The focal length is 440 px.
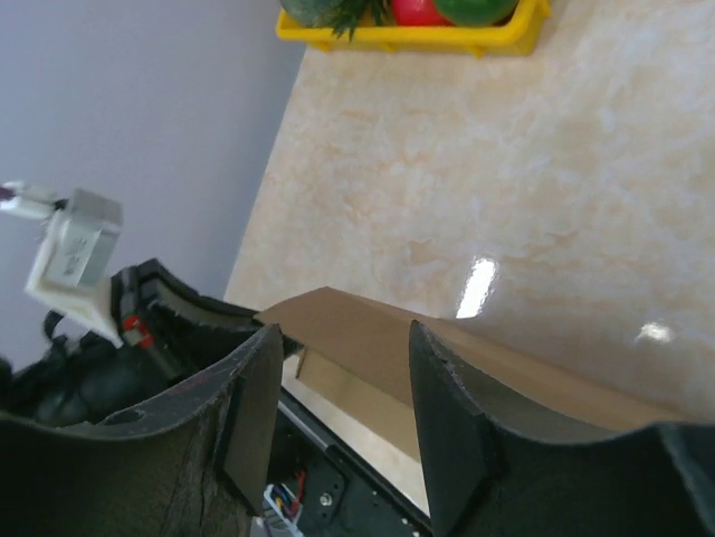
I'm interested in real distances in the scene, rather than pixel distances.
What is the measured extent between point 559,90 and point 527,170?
7.9 cm

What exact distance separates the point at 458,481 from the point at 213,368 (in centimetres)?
5.8

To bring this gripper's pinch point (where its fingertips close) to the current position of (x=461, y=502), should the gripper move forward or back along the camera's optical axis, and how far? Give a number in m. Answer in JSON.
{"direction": "back", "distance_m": 0.068}

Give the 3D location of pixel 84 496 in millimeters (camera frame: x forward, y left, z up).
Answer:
(43, 27, -22)

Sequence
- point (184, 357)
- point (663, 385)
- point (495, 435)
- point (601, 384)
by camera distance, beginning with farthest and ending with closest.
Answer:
point (601, 384), point (663, 385), point (184, 357), point (495, 435)

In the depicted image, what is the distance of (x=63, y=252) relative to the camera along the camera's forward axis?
20.4cm

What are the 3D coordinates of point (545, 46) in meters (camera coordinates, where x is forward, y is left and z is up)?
(0.422, -0.184, 0.220)

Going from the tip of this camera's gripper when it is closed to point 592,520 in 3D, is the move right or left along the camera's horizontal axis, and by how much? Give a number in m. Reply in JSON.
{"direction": "right", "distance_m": 0.028}

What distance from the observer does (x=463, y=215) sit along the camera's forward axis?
0.459 meters

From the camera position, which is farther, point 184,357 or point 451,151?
point 451,151

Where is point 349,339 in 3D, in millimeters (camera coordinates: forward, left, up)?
(261, 5, -40)

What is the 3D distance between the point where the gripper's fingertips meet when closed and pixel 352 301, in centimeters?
15.8

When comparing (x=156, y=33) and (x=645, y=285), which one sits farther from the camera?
(x=156, y=33)

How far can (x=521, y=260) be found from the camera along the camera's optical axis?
0.413 meters

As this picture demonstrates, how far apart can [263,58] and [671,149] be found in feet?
1.842

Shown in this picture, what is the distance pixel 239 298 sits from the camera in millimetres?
693

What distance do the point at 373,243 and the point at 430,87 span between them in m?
0.192

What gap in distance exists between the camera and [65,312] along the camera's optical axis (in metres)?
0.212

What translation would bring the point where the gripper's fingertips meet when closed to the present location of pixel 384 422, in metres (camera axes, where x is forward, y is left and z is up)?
(0.119, -0.021, -0.072)

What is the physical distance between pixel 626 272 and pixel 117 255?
2.079 ft

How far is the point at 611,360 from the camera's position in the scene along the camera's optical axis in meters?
0.356

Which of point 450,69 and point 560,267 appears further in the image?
point 450,69

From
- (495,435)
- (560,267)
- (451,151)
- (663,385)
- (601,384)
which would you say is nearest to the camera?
(495,435)

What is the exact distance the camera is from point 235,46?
2.081ft

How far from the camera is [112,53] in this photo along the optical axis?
0.536 meters

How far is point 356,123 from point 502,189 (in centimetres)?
23.0

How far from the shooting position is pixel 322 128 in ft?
2.020
